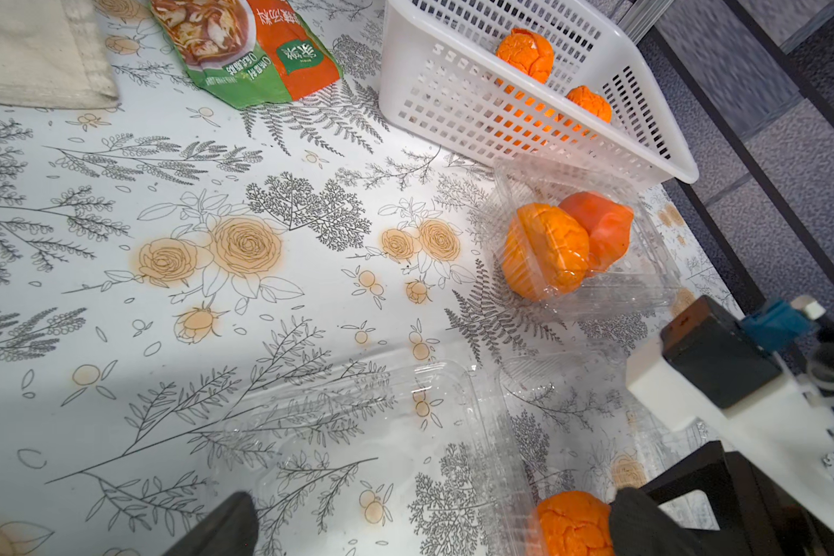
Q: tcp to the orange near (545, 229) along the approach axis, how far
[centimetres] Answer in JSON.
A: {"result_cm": 21.7}
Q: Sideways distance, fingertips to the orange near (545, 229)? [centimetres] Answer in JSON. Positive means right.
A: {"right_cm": 9.1}
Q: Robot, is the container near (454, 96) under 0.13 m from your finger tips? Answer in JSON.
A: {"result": false}
